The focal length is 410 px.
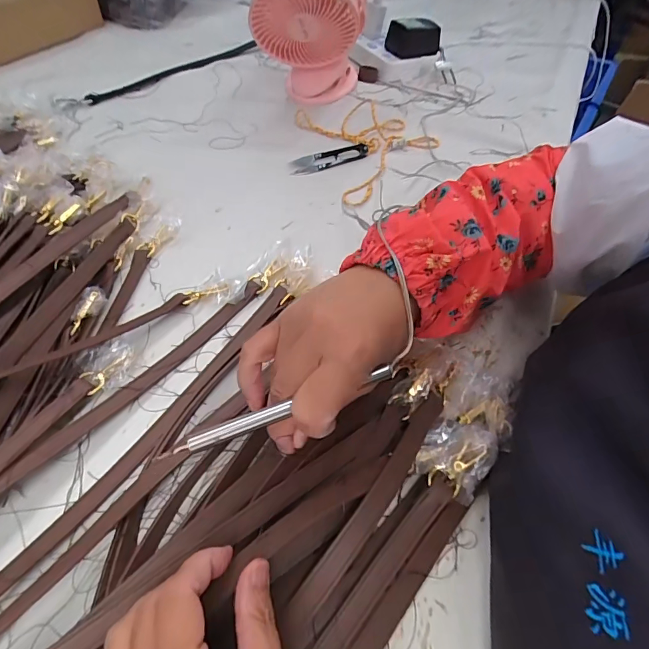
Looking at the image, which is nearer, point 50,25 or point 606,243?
point 606,243

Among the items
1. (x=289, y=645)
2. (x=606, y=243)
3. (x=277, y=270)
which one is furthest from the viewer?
(x=277, y=270)

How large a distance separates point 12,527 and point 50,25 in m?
0.88

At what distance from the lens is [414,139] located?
1.804 ft

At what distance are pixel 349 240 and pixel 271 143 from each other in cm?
18.8

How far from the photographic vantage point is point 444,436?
1.005 feet

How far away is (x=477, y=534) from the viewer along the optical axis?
0.967ft

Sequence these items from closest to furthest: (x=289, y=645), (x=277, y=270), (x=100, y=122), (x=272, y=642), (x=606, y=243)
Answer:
1. (x=272, y=642)
2. (x=289, y=645)
3. (x=606, y=243)
4. (x=277, y=270)
5. (x=100, y=122)

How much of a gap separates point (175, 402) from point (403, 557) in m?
0.20

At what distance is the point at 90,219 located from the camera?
1.293 ft

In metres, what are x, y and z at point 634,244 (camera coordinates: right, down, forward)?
(0.198, -0.052, 0.275)

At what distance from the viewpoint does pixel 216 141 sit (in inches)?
20.78

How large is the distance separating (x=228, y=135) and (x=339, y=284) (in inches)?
14.62

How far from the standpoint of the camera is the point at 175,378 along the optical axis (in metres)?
0.35

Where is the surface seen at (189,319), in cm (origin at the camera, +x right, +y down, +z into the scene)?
(-12.5, -0.6, 37.7)

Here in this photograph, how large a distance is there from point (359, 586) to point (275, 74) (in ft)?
2.19

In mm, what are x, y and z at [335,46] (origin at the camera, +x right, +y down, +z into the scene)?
(15, -372, 530)

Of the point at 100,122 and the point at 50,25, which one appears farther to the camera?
the point at 50,25

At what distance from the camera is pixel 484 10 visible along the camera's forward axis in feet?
2.61

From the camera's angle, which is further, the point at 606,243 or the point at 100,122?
the point at 100,122

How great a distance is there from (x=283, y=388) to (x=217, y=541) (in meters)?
0.12

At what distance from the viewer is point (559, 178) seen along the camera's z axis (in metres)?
0.32

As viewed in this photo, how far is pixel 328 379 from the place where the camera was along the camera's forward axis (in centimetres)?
22.1
